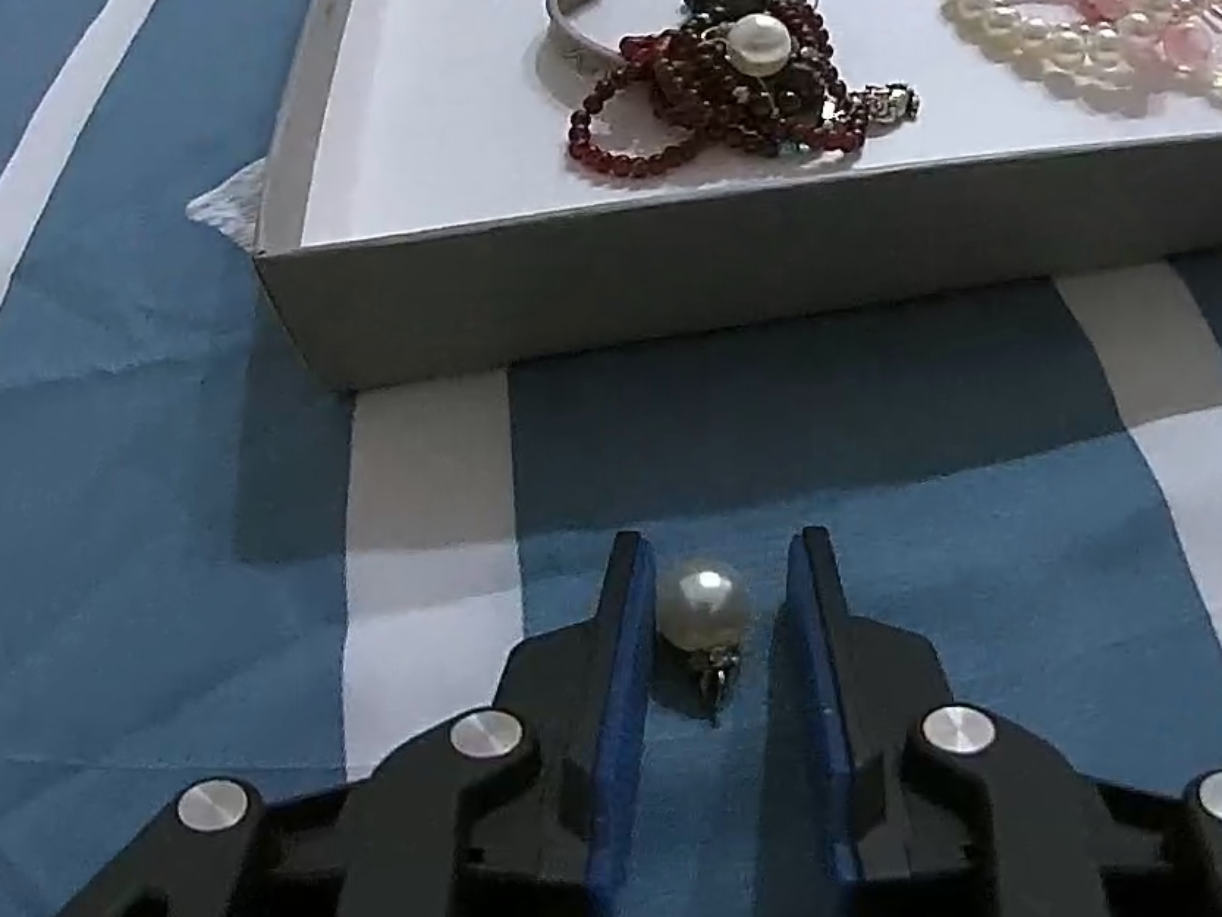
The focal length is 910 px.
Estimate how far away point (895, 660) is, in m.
0.093
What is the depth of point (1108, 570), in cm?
12.9
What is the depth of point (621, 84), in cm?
19.0
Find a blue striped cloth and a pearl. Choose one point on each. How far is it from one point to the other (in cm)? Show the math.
Blue striped cloth: pixel (27, 536), depth: about 13.1 cm
Pearl: pixel (703, 602), depth: about 11.5 cm
Offset in the image plane: about 12.9 cm
Depth offset = 13.1 - 11.5 = 1.6 cm
Straight-line distance = sqrt(offset in the image plane^2 + depth offset^2) = sqrt(12.9^2 + 1.6^2) = 13.0 cm
